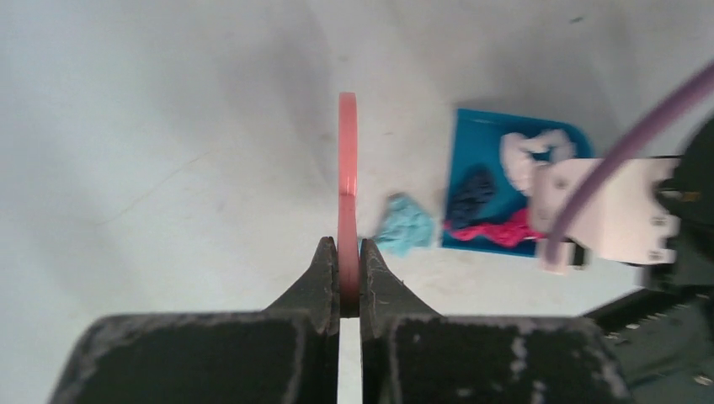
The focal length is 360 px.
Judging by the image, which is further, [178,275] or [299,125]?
[178,275]

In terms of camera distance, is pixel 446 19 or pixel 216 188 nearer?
pixel 446 19

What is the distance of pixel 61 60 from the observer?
336 millimetres

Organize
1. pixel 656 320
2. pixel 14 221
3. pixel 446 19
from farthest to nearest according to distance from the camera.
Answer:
pixel 14 221 → pixel 656 320 → pixel 446 19

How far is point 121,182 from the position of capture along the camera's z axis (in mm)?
353

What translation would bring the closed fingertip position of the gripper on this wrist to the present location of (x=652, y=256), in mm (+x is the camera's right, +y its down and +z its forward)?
(166, 12, 52)

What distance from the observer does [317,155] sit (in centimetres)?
33.7

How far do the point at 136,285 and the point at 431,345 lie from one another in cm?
41.9

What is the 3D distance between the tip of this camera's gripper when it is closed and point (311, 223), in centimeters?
20.4

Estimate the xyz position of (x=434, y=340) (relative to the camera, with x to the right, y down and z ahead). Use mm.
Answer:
(7, 13, 33)

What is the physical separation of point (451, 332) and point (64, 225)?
45.2 cm

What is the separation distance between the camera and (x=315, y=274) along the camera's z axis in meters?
0.10

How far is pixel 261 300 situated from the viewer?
366 mm

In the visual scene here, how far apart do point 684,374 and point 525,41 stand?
13.78 inches

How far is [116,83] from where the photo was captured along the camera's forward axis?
0.34 meters

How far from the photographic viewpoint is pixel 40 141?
35.1 cm

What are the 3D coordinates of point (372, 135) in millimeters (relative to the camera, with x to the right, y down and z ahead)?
(12, -62, 331)

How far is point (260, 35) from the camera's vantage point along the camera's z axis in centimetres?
32.2

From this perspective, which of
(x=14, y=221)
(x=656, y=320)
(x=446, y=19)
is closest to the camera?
(x=446, y=19)

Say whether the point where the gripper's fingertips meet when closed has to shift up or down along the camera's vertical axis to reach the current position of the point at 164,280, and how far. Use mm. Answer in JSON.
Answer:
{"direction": "down", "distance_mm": 61}

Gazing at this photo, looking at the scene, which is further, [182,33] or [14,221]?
[14,221]

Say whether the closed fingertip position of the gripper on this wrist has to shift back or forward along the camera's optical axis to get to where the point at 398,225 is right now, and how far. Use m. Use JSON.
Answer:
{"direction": "forward", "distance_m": 0.193}

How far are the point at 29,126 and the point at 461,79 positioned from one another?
0.41 metres

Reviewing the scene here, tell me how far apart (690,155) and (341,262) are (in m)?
0.14

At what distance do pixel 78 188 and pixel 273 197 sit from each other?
19.7 centimetres

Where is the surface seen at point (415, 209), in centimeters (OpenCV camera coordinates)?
(5.3, 0.6, 34.0)

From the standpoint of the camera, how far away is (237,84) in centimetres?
33.1
